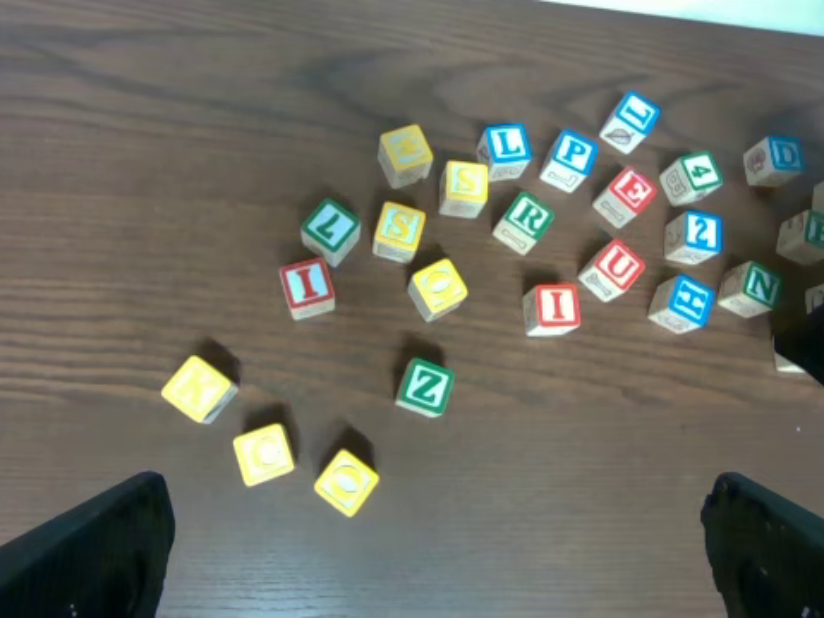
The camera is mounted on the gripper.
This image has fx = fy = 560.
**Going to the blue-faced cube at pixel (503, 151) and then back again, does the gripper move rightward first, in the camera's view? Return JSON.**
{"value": "yes"}

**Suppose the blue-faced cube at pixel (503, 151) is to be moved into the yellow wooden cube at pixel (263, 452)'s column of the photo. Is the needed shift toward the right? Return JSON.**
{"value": "no"}

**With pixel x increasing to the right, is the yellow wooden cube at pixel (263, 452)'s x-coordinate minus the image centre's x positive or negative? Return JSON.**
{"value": "negative"}

